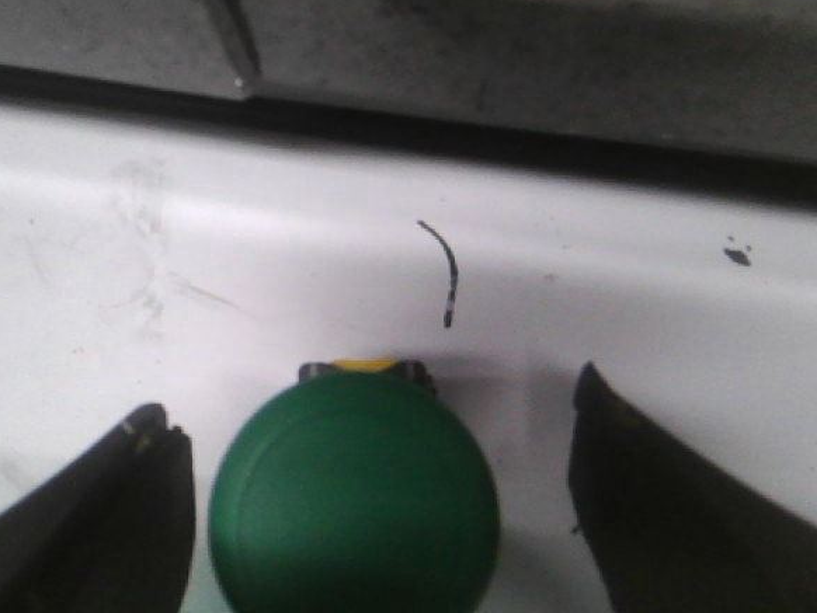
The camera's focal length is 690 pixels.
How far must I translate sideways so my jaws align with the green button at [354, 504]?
Left: 4 mm

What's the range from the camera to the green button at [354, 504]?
Approximately 88 mm

